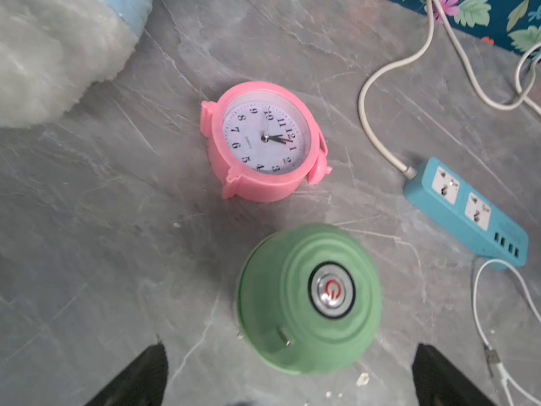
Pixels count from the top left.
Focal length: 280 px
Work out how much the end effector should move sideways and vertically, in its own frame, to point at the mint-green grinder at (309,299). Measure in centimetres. Move 0.7 cm right and 2.2 cm down.
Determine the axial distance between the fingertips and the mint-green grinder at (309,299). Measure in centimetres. 4.7 cm along the approach axis.
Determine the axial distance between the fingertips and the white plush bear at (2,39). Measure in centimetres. 9.3 cm along the approach axis.
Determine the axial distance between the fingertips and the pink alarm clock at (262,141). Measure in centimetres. 19.6 cm along the approach axis.
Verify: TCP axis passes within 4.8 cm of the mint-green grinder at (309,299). Yes.
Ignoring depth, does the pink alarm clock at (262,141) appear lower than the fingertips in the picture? No.
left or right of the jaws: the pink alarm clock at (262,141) I'd say left.
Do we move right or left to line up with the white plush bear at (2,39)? I'd say left.
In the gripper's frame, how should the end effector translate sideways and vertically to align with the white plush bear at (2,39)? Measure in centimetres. It's 14.2 cm left and 9.1 cm up in the gripper's frame.
